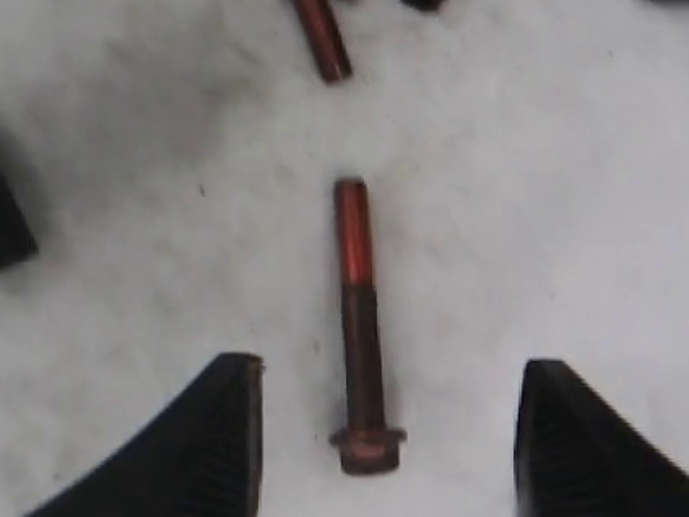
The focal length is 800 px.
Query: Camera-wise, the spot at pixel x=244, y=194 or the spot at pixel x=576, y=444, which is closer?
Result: the spot at pixel x=576, y=444
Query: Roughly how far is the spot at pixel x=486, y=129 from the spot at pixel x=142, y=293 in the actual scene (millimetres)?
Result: 104 millimetres
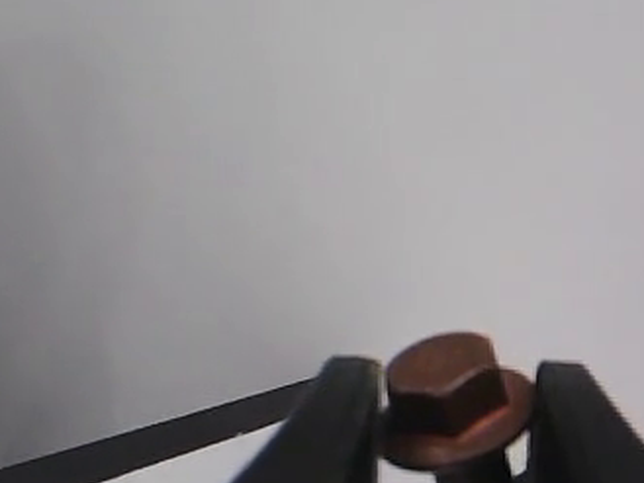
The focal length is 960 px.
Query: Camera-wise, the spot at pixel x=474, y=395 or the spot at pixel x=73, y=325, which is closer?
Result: the spot at pixel x=474, y=395
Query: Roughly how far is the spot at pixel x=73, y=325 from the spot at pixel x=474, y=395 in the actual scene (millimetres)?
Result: 1024 millimetres
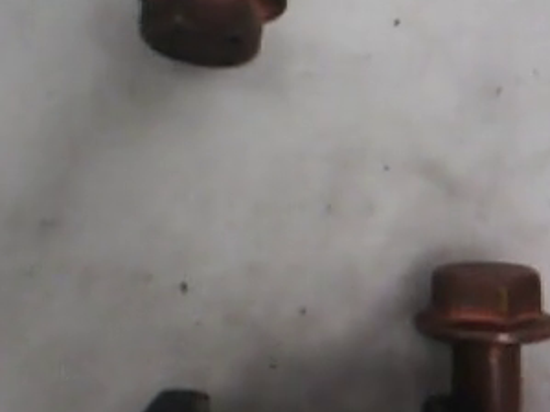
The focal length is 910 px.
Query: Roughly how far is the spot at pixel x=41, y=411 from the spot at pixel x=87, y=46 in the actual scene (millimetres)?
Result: 45 millimetres
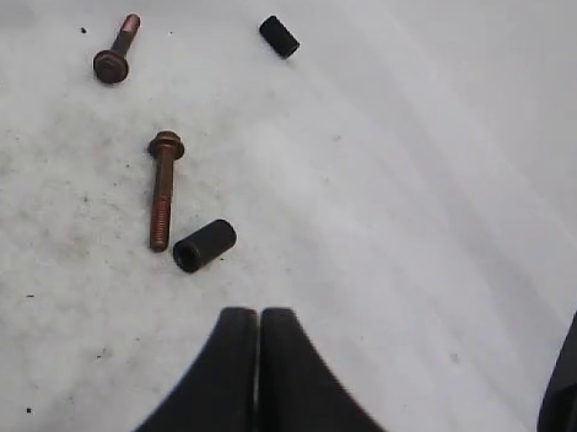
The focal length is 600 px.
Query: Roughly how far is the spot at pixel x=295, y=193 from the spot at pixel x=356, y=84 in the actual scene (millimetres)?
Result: 204 millimetres
